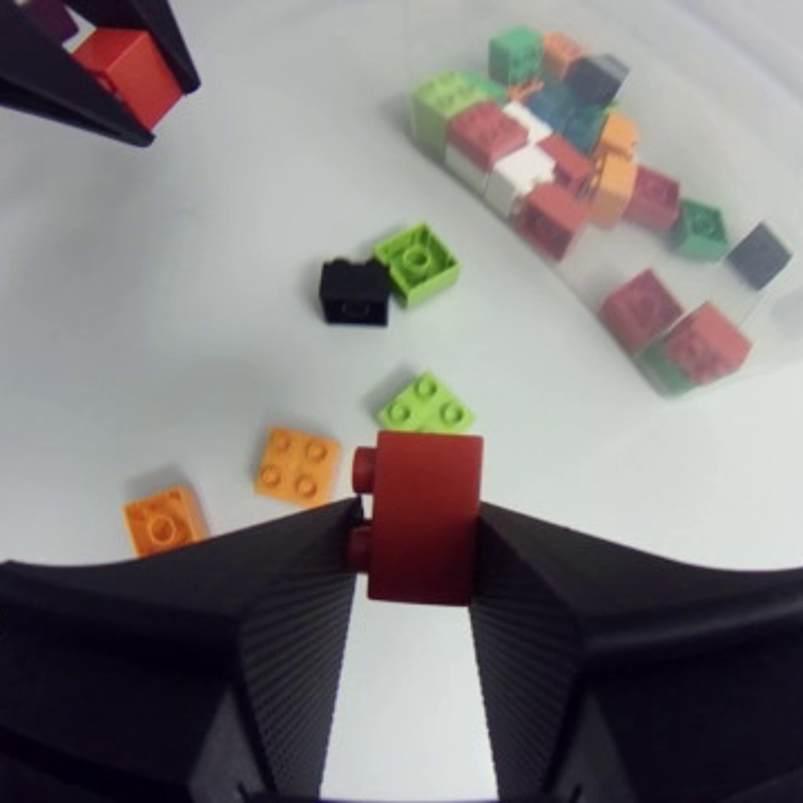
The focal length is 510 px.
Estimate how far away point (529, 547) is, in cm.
6.6
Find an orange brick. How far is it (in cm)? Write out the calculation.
Location: (300, 456)
Edges: (262, 458), (334, 476)
Size in pixels = sqrt((334 - 262)^2 + (476 - 458)^2) = 74 px
Physical size: about 3.2 cm
Distance from the camera = focal length * physical size / size in pixels = 510 * 3.2 / 74 = 22.1 cm
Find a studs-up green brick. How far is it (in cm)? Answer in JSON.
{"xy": [424, 409], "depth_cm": 22.0}
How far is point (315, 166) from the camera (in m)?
0.28
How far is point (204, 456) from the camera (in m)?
0.23
